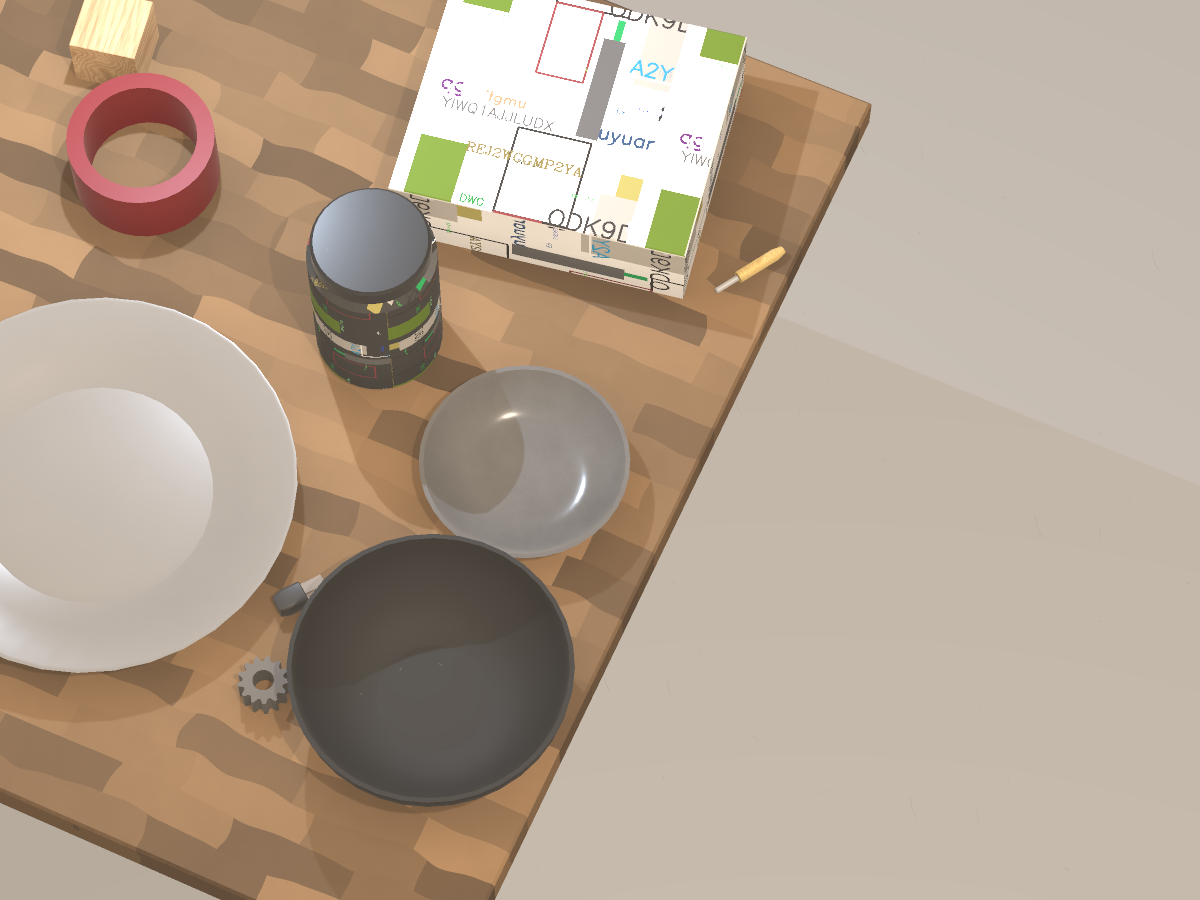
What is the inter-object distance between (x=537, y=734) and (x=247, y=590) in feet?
0.69

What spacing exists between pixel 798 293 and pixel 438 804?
3.980 ft

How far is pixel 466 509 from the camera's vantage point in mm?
2646

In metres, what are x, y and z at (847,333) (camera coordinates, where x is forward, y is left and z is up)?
(3.622, -0.221, 0.104)

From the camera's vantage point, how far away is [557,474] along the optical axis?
8.729 ft

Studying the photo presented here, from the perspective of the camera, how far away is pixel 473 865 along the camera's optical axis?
2.55 meters

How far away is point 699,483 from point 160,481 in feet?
3.21

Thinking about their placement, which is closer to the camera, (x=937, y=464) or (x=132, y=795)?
(x=132, y=795)

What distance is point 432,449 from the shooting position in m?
2.65

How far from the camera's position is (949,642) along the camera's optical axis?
3500 mm

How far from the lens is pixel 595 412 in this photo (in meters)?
2.66

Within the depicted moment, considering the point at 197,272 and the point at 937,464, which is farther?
the point at 937,464

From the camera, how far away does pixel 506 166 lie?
105.82 inches

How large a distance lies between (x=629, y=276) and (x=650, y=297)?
0.074 ft

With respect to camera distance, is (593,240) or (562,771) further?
(562,771)

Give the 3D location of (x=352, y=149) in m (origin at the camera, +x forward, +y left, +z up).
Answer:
(2.764, 0.169, 0.205)

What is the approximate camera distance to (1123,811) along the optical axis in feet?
11.28
